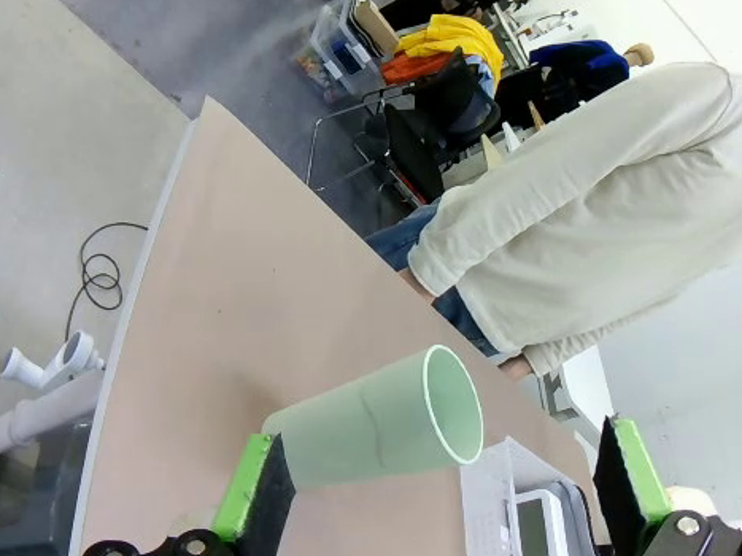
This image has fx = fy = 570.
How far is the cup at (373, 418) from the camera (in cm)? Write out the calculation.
Real size: about 7.5 cm
Edge pixels: (356, 379), (397, 474)
Size in pixels = sqrt((397 - 356)^2 + (474 - 379)^2) = 103 px
Distance from the camera = focal length * real size / size in pixels = 570 * 7.5 / 103 = 41.5 cm
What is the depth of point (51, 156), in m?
1.277
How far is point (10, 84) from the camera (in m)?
1.197
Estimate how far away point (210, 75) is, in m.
2.033
